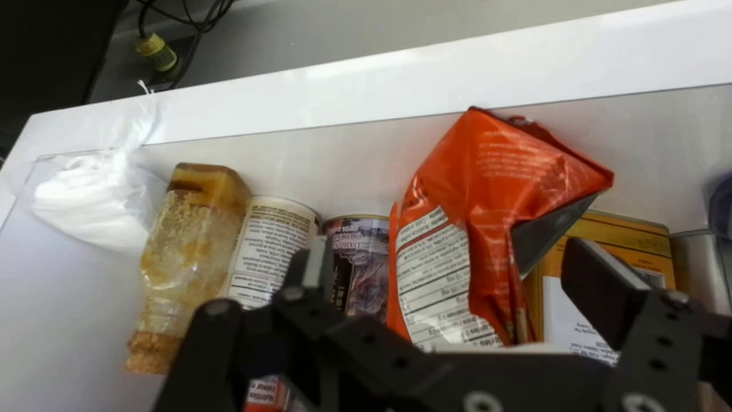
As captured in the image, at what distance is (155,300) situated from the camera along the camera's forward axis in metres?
0.228

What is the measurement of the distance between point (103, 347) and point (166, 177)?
0.456ft

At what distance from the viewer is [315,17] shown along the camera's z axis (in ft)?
1.880

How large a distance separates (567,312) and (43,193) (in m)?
0.318

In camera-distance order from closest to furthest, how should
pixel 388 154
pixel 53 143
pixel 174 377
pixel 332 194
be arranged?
pixel 174 377, pixel 388 154, pixel 332 194, pixel 53 143

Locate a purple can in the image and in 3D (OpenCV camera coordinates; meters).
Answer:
[366, 257], at (-0.001, 0.033, 0.274)

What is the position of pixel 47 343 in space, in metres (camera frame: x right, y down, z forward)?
(-0.210, 0.089, 0.276)

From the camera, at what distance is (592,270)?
5.52 inches

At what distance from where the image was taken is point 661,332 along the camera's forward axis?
0.314ft

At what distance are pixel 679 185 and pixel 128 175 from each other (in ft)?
0.953

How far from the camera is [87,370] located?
293 mm

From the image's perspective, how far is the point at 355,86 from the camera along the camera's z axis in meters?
0.201

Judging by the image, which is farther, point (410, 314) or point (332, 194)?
point (332, 194)

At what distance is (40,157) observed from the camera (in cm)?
28.7

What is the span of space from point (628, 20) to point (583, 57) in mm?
21

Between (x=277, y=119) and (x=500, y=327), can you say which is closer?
(x=500, y=327)

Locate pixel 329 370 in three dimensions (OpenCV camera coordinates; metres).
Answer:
(-0.009, 0.038, 0.098)

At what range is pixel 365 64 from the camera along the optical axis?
204mm
